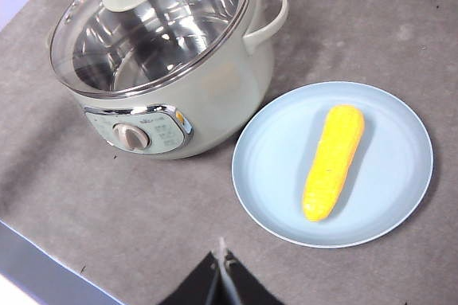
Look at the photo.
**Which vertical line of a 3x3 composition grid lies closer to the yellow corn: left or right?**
Right.

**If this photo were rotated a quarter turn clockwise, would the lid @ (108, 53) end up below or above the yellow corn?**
Above.

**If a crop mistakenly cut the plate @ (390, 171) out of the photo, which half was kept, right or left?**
Left.

